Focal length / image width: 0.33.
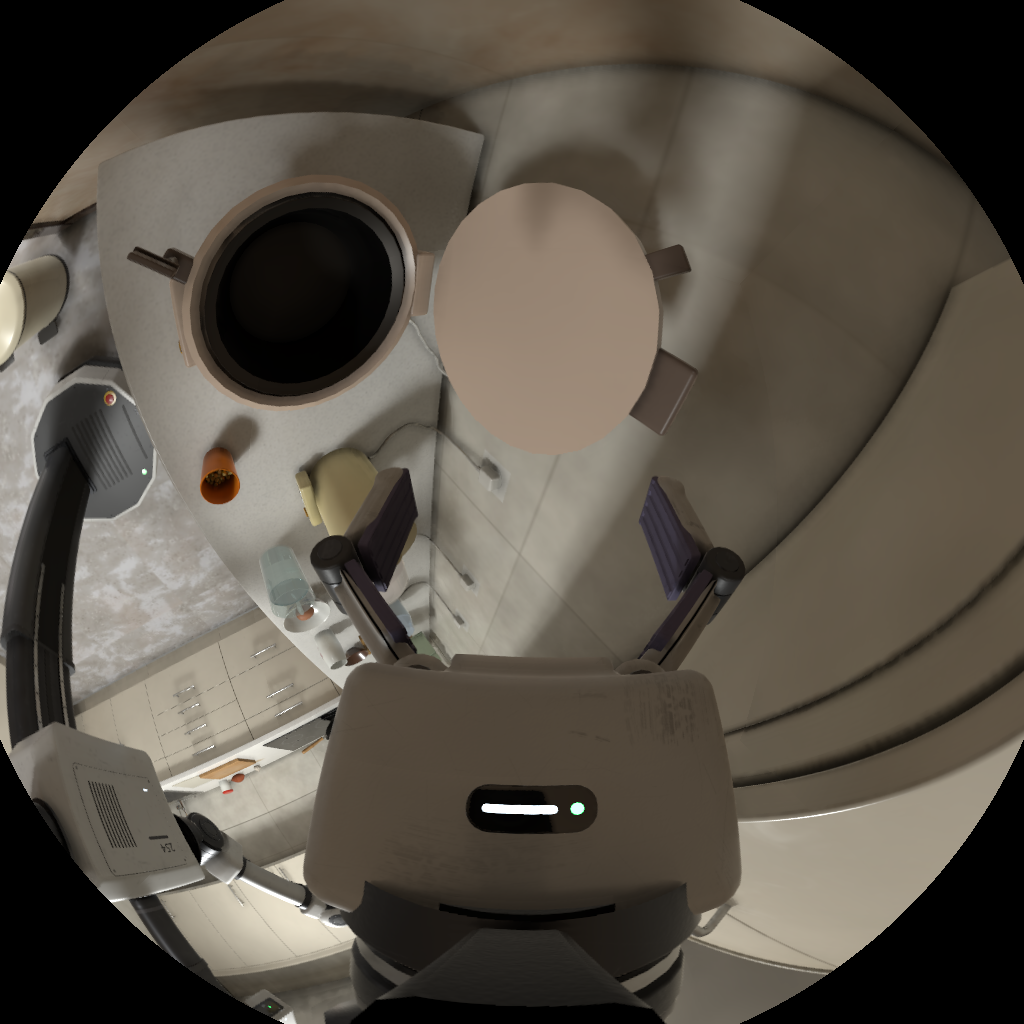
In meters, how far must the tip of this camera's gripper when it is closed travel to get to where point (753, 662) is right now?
0.17

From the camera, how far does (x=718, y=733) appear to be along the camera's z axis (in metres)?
0.04

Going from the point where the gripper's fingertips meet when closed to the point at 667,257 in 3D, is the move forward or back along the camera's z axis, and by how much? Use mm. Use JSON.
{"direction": "forward", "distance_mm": 23}

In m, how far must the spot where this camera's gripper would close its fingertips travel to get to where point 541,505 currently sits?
0.44

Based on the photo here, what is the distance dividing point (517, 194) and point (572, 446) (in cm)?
23.5

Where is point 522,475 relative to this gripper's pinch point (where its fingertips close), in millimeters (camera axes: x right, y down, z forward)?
(11, -55, 442)

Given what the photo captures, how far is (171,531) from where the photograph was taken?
1037mm

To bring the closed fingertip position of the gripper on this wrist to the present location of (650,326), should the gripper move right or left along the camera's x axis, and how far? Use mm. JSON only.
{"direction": "right", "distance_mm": 87}

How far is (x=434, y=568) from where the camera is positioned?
1140 millimetres

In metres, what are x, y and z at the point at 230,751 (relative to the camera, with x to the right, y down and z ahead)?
(-1.564, 1.330, 1.060)

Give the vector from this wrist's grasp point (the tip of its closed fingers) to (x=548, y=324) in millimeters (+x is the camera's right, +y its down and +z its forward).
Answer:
(23, -147, 112)

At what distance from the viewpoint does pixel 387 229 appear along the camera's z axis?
235mm

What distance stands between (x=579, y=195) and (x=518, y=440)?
0.777 ft

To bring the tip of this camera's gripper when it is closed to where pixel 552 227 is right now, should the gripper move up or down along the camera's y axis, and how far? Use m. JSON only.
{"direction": "up", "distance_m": 0.214}

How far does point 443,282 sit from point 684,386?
26.9 cm

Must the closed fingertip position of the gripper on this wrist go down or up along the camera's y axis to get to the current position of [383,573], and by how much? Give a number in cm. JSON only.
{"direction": "down", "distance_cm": 2.8}

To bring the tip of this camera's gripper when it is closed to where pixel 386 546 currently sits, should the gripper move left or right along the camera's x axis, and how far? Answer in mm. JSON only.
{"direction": "left", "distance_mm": 50}

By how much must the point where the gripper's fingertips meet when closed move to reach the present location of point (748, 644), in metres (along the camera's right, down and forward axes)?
(0.154, 0.098, 0.043)

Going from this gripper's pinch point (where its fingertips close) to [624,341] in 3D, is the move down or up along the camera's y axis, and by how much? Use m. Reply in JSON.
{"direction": "up", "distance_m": 0.115}

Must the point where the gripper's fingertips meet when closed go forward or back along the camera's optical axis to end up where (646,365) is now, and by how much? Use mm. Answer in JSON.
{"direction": "forward", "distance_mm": 74}
